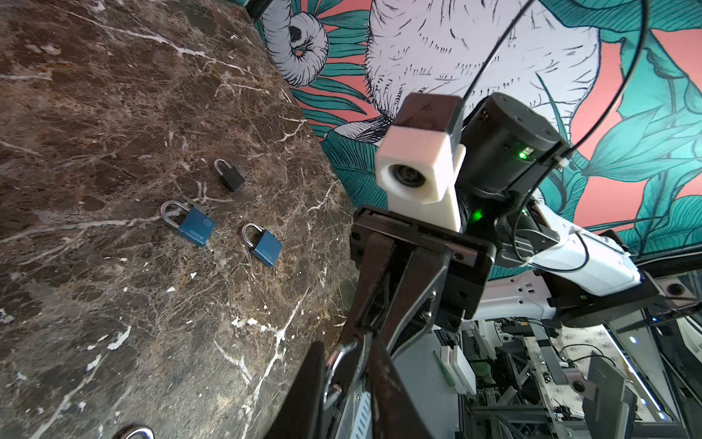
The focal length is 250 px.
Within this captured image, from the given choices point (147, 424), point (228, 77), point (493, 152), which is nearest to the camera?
point (493, 152)

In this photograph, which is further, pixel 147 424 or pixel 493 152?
pixel 147 424

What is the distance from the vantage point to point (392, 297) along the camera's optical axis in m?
0.161

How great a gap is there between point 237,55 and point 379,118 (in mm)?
366

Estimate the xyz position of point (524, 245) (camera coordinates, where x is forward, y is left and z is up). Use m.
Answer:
(0.248, -0.183, -0.032)

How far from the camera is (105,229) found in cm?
25.4

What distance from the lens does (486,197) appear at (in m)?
0.205

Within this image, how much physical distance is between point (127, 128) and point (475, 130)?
0.389 m

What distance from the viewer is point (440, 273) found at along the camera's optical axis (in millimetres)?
149

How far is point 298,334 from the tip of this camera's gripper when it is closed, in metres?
0.341

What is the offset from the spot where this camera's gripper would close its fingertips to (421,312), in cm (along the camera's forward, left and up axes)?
(7.5, -5.4, -1.4)

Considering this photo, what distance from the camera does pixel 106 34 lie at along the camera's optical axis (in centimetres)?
32.5

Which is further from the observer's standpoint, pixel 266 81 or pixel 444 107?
pixel 266 81

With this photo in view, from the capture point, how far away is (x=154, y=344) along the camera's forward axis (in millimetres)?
252

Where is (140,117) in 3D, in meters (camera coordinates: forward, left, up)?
(0.322, 0.265, 0.115)

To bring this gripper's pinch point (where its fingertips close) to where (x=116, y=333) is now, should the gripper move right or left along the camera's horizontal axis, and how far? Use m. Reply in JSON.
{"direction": "left", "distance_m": 0.214}

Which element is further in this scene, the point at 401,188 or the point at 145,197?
the point at 145,197

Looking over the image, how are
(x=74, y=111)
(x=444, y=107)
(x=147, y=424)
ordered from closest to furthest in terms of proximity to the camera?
(x=444, y=107)
(x=147, y=424)
(x=74, y=111)

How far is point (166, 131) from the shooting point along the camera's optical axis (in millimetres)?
344

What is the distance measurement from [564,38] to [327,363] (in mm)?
704

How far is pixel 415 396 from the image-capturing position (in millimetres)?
608

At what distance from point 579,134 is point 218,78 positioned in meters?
0.758

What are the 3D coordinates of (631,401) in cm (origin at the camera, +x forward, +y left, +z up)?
(46.7, -54.5, -33.5)

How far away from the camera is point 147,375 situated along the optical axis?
0.240 metres

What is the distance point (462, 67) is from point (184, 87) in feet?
1.874

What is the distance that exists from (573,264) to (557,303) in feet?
0.398

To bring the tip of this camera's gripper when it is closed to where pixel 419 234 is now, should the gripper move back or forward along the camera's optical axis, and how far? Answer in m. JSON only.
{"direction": "forward", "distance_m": 0.083}
